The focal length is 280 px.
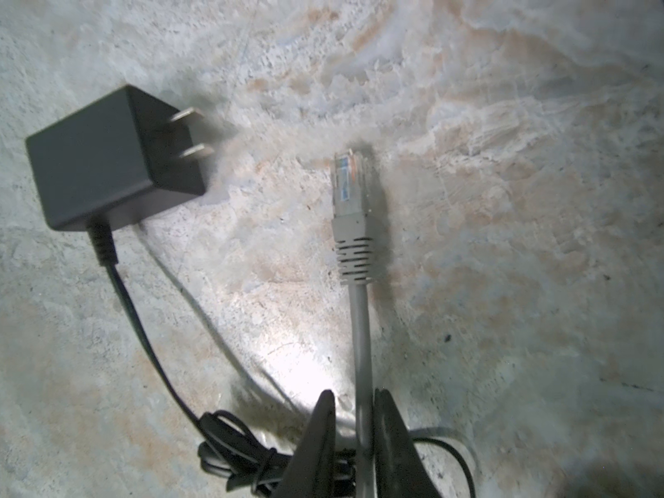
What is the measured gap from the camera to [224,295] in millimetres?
122

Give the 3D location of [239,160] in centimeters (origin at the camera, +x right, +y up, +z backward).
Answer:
(-3.7, 3.4, -11.7)

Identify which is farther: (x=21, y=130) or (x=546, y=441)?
(x=21, y=130)

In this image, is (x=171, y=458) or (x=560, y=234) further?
(x=171, y=458)

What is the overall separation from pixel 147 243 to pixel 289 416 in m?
0.093

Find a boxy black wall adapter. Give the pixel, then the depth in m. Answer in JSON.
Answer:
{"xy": [112, 169], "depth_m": 0.102}

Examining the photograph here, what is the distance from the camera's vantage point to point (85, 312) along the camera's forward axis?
14.3 centimetres

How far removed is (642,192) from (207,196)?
156mm

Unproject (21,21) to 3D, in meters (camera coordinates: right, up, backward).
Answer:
(-0.145, 0.100, -0.143)

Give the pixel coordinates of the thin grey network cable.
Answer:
(361, 337)

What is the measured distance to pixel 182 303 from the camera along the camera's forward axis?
0.420 ft

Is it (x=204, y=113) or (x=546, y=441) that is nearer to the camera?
(x=546, y=441)

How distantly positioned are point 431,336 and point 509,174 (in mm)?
59

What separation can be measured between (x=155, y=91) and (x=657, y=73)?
18.3 centimetres

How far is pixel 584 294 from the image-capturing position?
0.087 meters

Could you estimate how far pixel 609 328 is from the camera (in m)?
0.085

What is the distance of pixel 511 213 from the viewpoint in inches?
3.60

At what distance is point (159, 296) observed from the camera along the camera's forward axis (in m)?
0.131

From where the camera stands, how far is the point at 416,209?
100 millimetres
